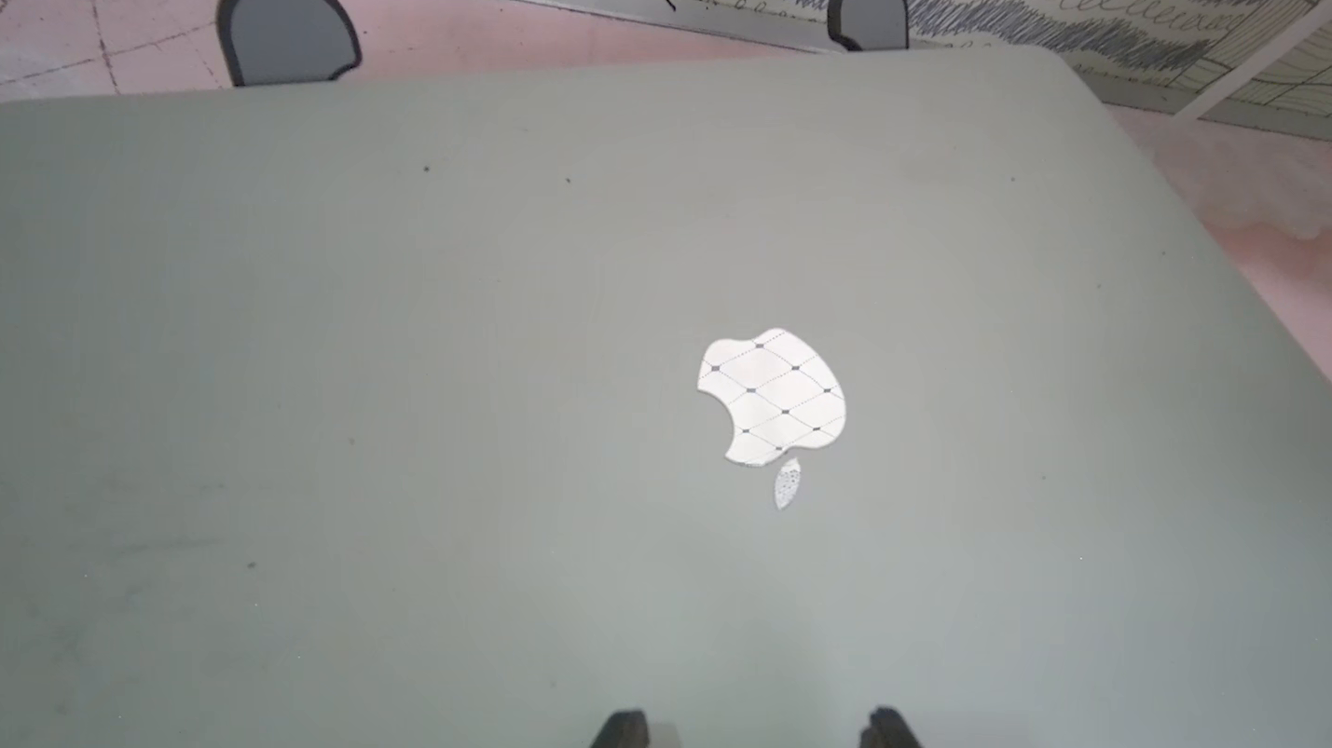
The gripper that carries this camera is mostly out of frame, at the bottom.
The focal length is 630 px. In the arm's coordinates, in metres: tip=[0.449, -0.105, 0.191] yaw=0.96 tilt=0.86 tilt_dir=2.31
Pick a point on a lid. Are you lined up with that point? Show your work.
Lid: pixel (550, 332)
Where the gripper would land, going straight down: (741, 737)
Error right in the image ≈ -0.039 m
Error up in the image ≈ 0.073 m
Image right, in the arm's axes = (cos(yaw), sin(yaw)) = (cos(0.96), sin(0.96)) = (0.574, 0.819)
Image up, in the arm's axes = (-sin(yaw), cos(yaw)) = (-0.819, 0.574)
Move = error right * image right + error up * image up = -0.039 * (0.574, 0.819) + 0.073 * (-0.819, 0.574) = (-0.082, 0.010) m
Goal = tip + move = (0.449, -0.105) + (-0.082, 0.010) = (0.367, -0.095) m
Distance to move = sqrt((-0.082)^2 + 0.010^2) = 0.083 m
Lined up (within 0.02 m)? 0.083 >= 0.02, so no
